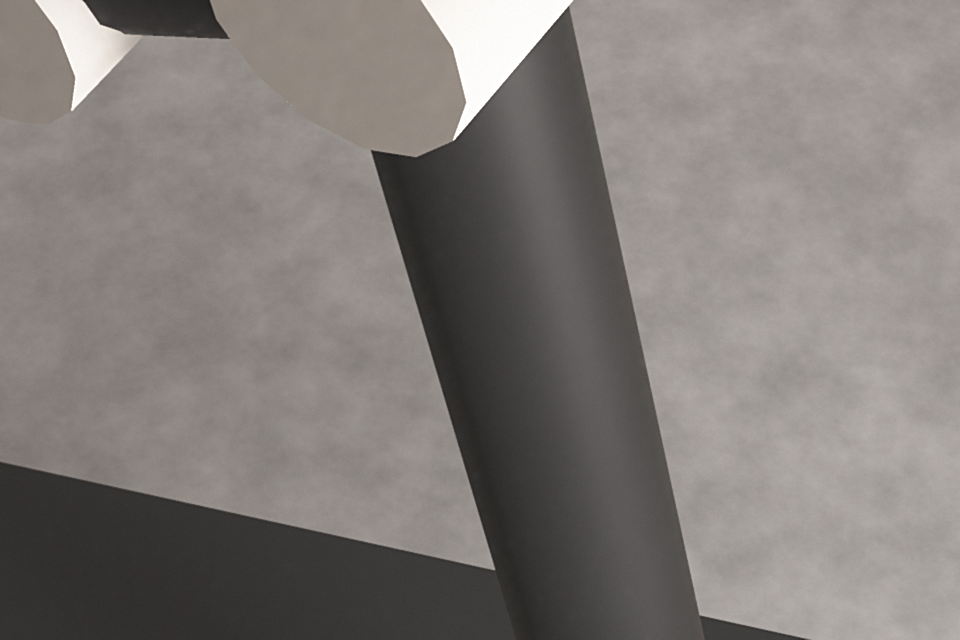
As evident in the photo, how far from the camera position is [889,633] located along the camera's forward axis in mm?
2318

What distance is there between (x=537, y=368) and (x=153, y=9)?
5.59 inches

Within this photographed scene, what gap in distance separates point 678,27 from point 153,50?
1.657ft

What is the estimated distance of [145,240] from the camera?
8.387ft

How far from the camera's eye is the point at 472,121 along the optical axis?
0.700m

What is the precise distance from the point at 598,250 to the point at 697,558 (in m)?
1.627

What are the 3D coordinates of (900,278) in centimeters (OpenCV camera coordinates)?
(37.9, -3.7, 253.1)

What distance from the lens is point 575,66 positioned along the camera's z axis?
0.719m

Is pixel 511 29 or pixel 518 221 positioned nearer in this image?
pixel 511 29

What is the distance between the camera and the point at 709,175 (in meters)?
2.601

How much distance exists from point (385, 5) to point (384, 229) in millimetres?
1915

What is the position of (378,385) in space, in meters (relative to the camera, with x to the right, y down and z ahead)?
(-0.089, 0.057, 2.463)

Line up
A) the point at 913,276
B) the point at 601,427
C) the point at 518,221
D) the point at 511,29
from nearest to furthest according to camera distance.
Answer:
1. the point at 511,29
2. the point at 518,221
3. the point at 601,427
4. the point at 913,276

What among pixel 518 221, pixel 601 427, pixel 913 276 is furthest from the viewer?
pixel 913 276

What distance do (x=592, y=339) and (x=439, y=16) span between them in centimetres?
15.2

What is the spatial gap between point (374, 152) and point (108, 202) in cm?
188.1

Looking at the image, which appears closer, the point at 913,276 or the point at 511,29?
the point at 511,29

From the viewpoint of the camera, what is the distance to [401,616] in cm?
127.8

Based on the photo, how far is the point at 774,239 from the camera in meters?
2.557

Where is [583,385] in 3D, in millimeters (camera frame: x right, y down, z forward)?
(29, 18, 779)

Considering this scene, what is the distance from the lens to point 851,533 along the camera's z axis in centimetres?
237.4

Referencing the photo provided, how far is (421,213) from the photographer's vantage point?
730 mm
